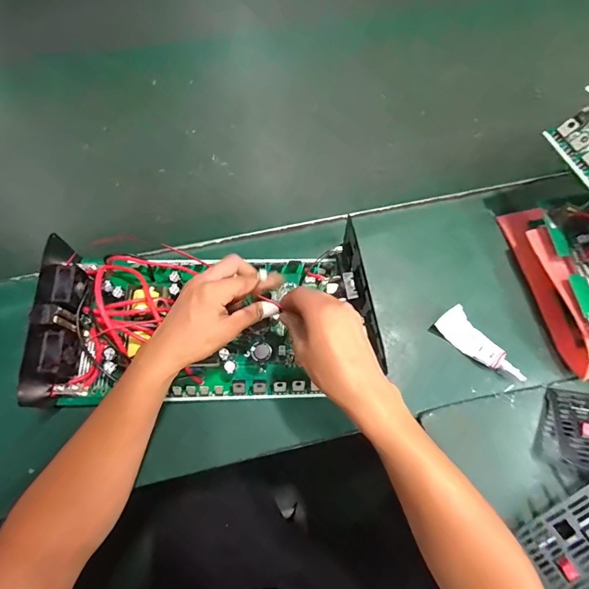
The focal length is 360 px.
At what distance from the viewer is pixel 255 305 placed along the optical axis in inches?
14.89

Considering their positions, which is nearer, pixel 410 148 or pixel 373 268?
pixel 373 268

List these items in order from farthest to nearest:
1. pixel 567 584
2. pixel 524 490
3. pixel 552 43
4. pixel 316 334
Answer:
pixel 552 43 > pixel 524 490 > pixel 567 584 > pixel 316 334

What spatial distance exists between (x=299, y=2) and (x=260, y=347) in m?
0.611

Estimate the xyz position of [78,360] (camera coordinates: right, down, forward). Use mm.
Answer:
(-261, 80, 427)

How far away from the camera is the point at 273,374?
44.2 centimetres

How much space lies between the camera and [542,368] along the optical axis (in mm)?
454

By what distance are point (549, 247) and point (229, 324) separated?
408 millimetres

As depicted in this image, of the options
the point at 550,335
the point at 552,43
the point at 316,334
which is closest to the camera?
the point at 316,334

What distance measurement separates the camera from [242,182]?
762mm

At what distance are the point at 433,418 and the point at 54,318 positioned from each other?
45.0 centimetres

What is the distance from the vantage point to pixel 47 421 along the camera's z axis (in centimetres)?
42.2

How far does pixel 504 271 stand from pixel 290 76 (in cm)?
52.6

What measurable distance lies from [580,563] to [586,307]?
0.265 metres

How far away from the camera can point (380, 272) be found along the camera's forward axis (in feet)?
1.594

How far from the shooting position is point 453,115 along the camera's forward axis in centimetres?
73.5

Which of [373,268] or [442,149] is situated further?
[442,149]

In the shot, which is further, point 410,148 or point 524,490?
point 410,148

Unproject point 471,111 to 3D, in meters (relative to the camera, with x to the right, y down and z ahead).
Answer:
(0.354, -0.366, 0.723)

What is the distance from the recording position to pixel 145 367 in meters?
0.350

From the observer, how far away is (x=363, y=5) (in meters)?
0.663

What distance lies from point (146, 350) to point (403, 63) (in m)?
0.725

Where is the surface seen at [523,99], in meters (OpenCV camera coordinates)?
(0.436, -0.372, 0.689)
